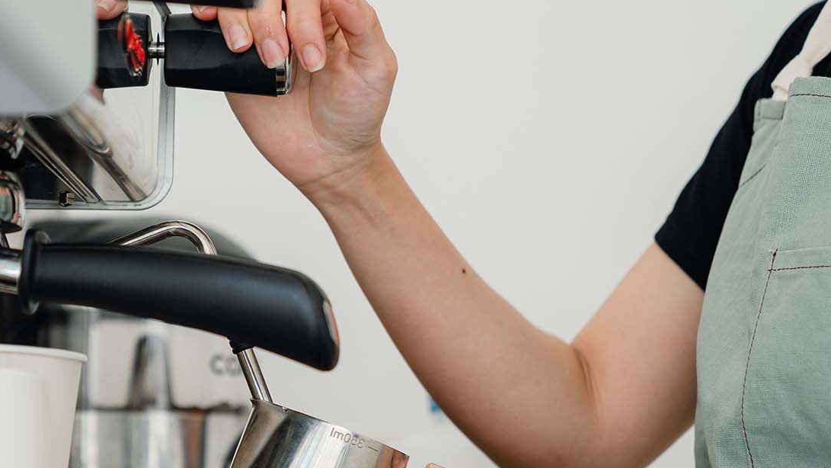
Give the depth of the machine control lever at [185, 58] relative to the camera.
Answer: About 98.1 centimetres
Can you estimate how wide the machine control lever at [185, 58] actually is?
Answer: About 3.7 centimetres
